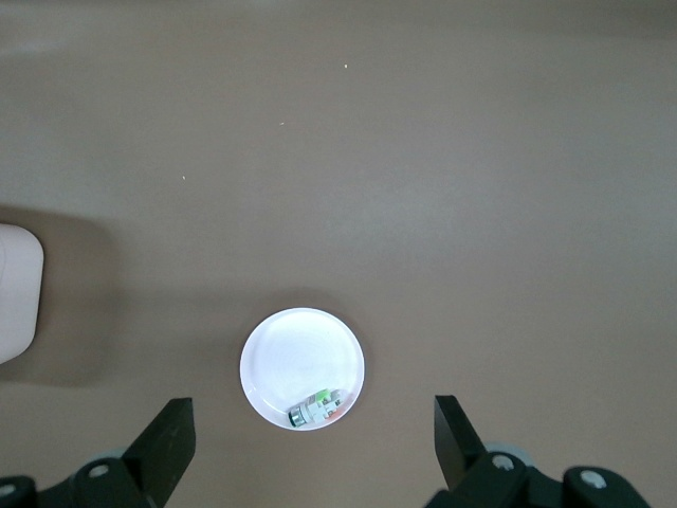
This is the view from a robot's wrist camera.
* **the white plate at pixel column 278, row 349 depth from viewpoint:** 24.4 inches
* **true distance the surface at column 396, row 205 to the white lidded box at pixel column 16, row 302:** 21.3 inches
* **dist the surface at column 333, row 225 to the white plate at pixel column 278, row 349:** 8.1 inches
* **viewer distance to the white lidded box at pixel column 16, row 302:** 21.4 inches
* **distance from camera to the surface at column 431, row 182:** 24.4 inches
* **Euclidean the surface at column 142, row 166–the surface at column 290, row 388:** 15.8 inches
